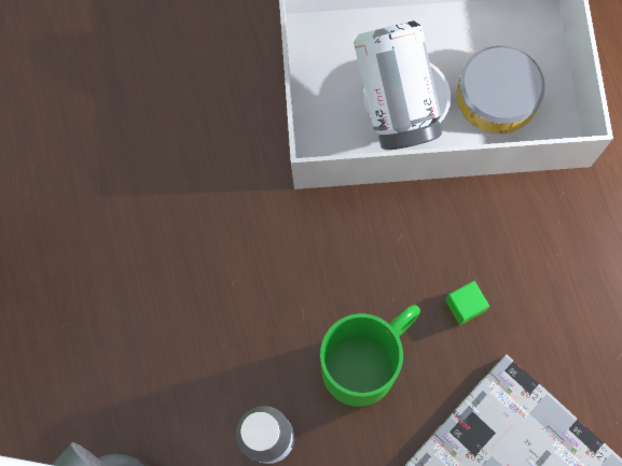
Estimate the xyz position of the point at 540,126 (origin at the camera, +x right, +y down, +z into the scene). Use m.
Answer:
(0.235, -0.109, 0.889)

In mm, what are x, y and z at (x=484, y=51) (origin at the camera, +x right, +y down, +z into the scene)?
(174, -183, 875)

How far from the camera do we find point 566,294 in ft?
2.77

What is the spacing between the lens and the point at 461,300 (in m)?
0.82

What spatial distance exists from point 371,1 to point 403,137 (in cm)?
19.3

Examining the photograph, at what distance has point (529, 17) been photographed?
0.92m

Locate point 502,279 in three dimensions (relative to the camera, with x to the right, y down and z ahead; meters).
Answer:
(0.187, 0.045, 0.849)

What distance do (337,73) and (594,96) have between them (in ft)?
0.85

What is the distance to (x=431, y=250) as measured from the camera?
0.86 m

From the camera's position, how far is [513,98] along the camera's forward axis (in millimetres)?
860

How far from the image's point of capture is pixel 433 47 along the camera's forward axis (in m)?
0.92

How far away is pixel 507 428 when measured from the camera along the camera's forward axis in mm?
790

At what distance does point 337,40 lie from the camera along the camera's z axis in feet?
3.02

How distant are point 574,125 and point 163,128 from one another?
1.377 ft

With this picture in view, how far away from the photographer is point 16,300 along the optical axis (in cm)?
85.6
